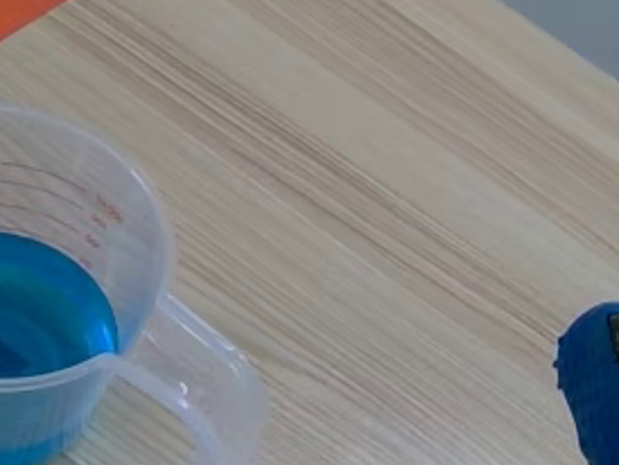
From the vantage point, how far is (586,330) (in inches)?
4.47

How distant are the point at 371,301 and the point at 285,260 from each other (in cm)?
4.1

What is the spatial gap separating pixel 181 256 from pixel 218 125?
0.078 metres

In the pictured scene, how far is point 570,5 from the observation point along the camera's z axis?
1631 mm

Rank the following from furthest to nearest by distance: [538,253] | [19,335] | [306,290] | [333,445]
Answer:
[538,253] > [306,290] > [333,445] > [19,335]

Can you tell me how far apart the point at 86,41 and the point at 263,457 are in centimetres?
21.1

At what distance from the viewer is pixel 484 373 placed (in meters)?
0.379

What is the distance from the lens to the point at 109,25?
0.426 meters

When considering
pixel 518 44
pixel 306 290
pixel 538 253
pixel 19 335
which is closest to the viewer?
pixel 19 335

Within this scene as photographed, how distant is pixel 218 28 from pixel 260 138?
0.072m

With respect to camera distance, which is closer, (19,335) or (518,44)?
(19,335)

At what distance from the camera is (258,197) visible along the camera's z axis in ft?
1.295

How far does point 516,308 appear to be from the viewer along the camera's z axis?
0.410 m

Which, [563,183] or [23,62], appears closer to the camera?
[23,62]

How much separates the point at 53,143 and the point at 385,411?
16.7 centimetres

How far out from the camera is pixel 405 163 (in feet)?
1.448

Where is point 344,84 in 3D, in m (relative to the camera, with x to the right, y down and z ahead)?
(0.018, -0.075, 0.460)

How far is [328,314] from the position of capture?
0.369 m

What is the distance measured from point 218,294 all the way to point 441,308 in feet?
0.338

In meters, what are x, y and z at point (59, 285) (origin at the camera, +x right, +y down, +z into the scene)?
(-0.083, 0.018, 0.298)

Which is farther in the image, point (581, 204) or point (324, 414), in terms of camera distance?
point (581, 204)

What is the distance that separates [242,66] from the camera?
0.441 m

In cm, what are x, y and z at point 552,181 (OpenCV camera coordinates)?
(13.0, -2.7, 47.4)
